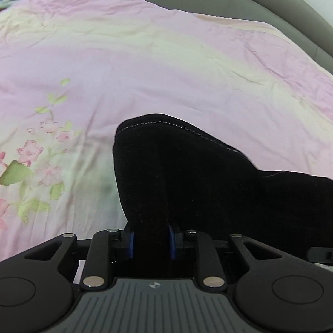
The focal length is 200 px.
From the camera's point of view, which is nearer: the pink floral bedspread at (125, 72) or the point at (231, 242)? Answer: the point at (231, 242)
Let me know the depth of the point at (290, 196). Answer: 20.8 centimeters
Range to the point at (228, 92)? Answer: 45.3 centimeters
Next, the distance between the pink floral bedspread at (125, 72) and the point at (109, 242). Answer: 35.8 centimeters
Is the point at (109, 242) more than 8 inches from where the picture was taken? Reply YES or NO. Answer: NO
